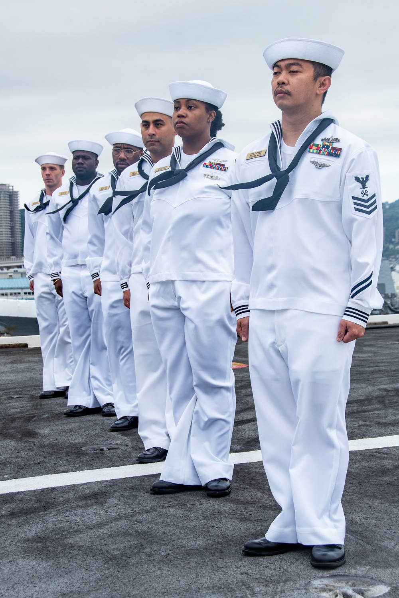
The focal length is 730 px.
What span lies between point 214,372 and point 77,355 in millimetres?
3353

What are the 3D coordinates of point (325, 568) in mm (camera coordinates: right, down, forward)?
(514, 1100, 2975)

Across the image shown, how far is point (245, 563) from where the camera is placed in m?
3.11

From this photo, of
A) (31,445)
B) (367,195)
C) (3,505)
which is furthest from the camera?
(31,445)

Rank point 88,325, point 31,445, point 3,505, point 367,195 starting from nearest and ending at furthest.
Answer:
point 367,195, point 3,505, point 31,445, point 88,325

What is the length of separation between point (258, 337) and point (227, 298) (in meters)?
1.23

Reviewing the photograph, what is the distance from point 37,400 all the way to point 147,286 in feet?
10.4

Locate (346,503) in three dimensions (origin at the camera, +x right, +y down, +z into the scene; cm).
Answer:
(78, 109, 387)

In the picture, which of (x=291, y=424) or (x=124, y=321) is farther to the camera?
(x=124, y=321)

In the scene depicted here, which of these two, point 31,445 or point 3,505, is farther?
point 31,445

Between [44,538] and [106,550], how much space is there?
1.25 ft

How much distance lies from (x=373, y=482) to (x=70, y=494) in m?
1.76

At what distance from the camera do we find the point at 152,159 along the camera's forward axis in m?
5.62

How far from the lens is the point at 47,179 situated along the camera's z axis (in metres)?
8.83

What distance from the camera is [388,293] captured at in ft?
92.7

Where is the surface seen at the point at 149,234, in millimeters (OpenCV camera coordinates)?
(-361, -464, 5215)

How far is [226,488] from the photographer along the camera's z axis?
4.15 meters

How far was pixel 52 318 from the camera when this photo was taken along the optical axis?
854cm

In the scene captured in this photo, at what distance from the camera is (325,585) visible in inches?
111

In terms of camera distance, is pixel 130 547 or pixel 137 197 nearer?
pixel 130 547

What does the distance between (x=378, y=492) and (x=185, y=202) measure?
2018 millimetres

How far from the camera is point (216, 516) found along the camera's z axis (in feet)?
12.4

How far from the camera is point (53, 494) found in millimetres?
4281
